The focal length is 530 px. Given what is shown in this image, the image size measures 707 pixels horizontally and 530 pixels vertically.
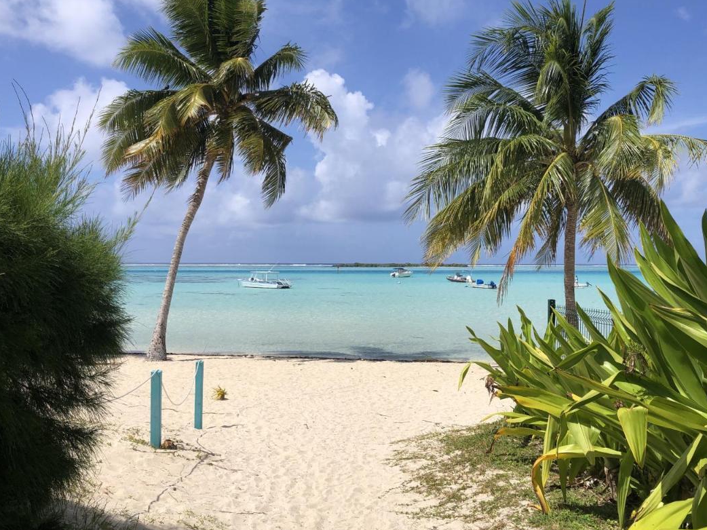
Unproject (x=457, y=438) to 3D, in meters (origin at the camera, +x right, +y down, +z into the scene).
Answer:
(1.36, 2.26, 6.88)

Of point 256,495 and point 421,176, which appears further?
point 421,176

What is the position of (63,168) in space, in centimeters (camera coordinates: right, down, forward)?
(-160, -53, 291)

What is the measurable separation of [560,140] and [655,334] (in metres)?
9.47

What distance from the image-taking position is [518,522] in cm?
404

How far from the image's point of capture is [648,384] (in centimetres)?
278

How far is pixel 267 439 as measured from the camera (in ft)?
23.8

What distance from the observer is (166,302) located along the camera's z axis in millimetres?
14333

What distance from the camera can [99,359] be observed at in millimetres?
3025

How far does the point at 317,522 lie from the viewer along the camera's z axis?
463 cm

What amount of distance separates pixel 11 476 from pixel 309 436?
214 inches

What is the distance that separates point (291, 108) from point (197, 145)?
2823 millimetres

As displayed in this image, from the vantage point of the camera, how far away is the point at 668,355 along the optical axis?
261 cm

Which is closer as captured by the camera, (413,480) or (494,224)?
(413,480)

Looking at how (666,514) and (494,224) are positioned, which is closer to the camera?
(666,514)

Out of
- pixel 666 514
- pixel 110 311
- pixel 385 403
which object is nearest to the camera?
pixel 666 514

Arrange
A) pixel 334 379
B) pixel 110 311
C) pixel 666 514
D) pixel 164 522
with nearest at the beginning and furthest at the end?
pixel 666 514 < pixel 110 311 < pixel 164 522 < pixel 334 379

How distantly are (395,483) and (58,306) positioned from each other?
4005 mm

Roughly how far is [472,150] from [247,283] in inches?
2230

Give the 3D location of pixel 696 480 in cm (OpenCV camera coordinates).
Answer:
(167, 105, 257)

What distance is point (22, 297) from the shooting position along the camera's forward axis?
2.33m

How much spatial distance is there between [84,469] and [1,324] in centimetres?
130

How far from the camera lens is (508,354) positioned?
545 centimetres
